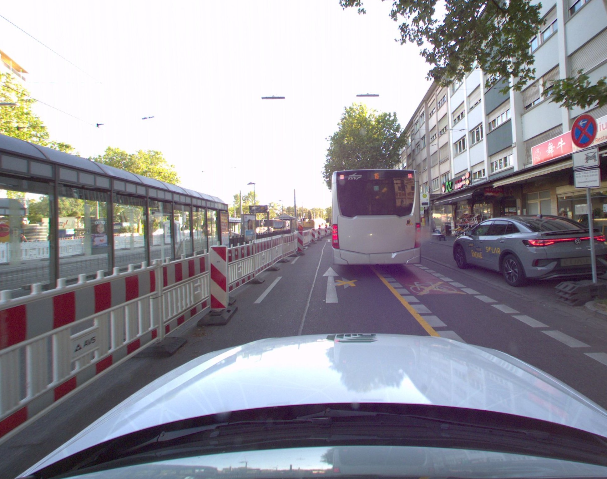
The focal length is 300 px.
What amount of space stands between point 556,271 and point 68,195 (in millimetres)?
11250

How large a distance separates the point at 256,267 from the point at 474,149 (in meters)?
20.7

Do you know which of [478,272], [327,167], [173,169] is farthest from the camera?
[173,169]

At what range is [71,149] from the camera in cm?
4003

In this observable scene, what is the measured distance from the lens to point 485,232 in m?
7.61

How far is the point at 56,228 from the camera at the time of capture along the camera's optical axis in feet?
19.9

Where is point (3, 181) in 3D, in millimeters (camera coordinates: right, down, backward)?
(-5065, -1013, -5977)

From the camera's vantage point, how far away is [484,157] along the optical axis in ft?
62.4

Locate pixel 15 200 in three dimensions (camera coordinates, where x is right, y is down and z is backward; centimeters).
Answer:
(-426, -60, -524)

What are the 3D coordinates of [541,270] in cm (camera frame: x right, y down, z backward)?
(488, 64, -561)

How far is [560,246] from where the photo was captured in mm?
5473

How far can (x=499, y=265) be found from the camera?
6.92 meters

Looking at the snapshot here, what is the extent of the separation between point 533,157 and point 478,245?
7.18 m

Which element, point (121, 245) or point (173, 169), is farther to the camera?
point (173, 169)

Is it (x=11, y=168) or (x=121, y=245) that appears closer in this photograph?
(x=11, y=168)

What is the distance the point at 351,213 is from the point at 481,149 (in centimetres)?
1773

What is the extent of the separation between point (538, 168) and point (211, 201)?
13.6 meters

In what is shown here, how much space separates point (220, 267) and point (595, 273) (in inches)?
292

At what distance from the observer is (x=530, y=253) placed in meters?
5.75

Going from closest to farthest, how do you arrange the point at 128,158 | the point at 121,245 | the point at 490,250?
the point at 490,250 → the point at 121,245 → the point at 128,158

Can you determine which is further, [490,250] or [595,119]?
[490,250]

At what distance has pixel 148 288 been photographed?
3862 mm

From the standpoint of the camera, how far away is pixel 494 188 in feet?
54.2
